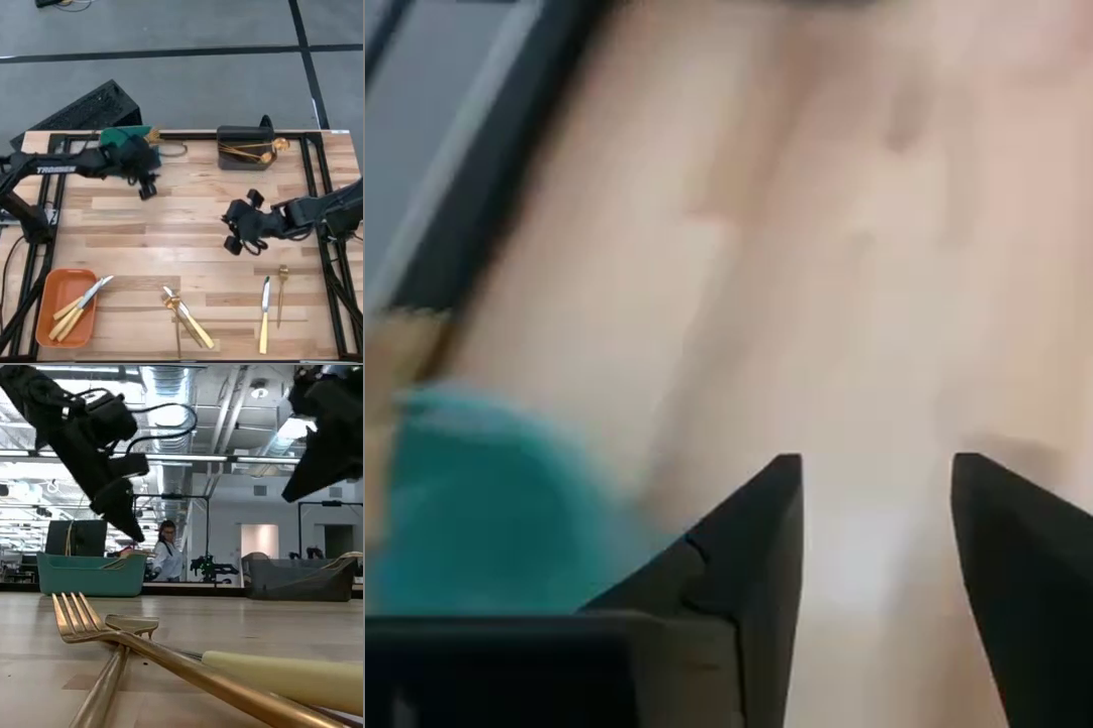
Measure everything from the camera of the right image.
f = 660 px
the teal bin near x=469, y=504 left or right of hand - Left.
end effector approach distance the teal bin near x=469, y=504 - 9.4 centimeters.
